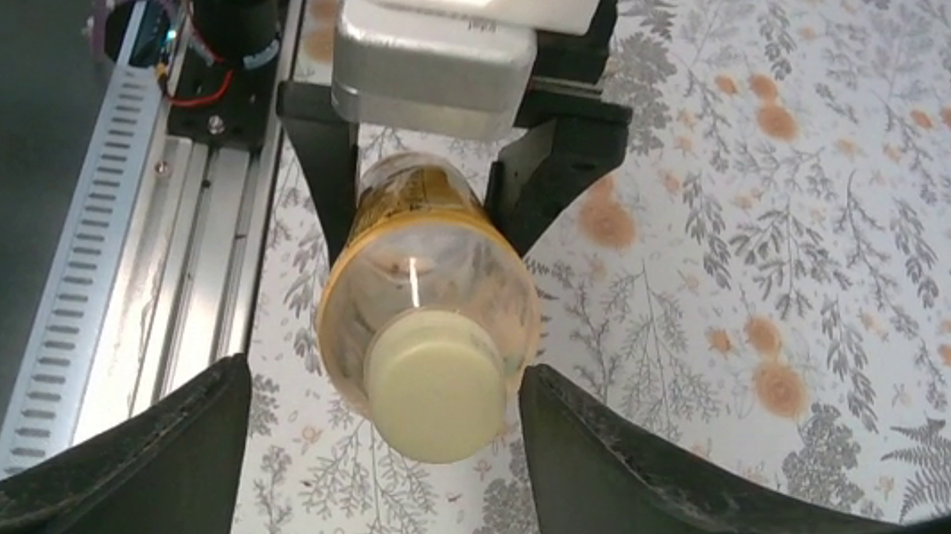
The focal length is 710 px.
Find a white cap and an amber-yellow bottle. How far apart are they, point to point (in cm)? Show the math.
White cap: at (434, 366), depth ≈ 14.4 cm
Amber-yellow bottle: at (430, 303), depth ≈ 16.6 cm
Offset across the image ≈ 1.2 cm
Depth offset = 16.6 - 14.4 = 2.2 cm
Distance = sqrt(offset across the image^2 + depth offset^2) = sqrt(1.2^2 + 2.2^2) = 2.5 cm
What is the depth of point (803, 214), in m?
0.59
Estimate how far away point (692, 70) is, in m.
0.64
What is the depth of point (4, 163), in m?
0.48
